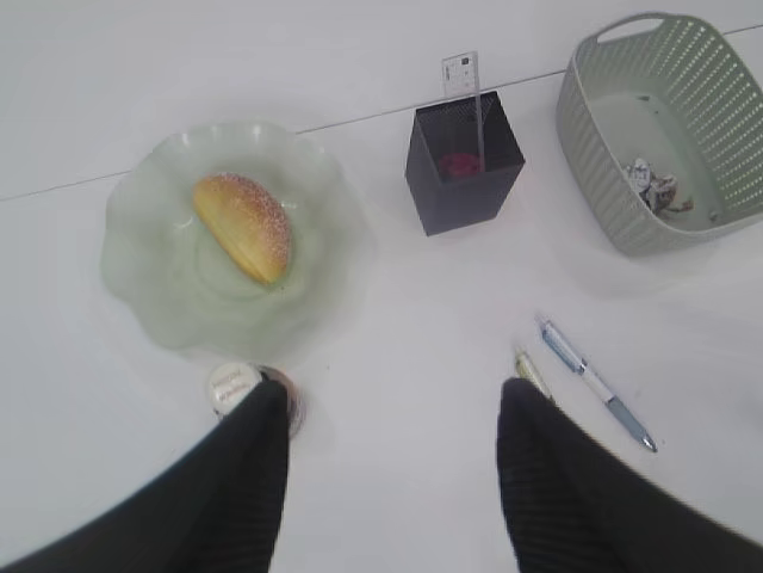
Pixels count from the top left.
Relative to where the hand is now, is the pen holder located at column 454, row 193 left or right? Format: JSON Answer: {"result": "right"}
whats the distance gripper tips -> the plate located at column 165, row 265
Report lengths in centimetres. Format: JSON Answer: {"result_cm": 45}
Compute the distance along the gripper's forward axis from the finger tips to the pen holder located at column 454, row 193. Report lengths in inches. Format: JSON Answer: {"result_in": 15}
